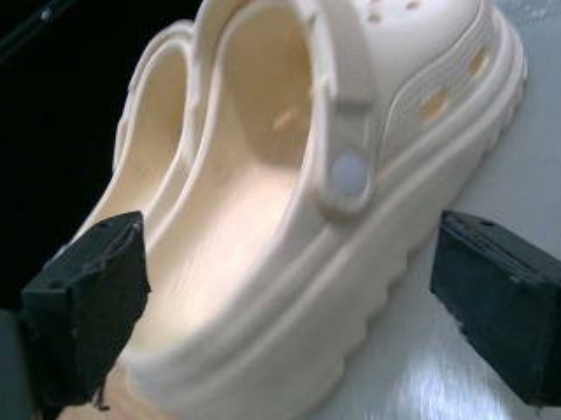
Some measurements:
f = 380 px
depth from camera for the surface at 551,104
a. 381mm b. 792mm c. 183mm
c
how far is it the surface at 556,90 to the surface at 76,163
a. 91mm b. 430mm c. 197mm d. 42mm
b
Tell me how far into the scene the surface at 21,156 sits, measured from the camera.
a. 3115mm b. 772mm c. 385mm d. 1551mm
c
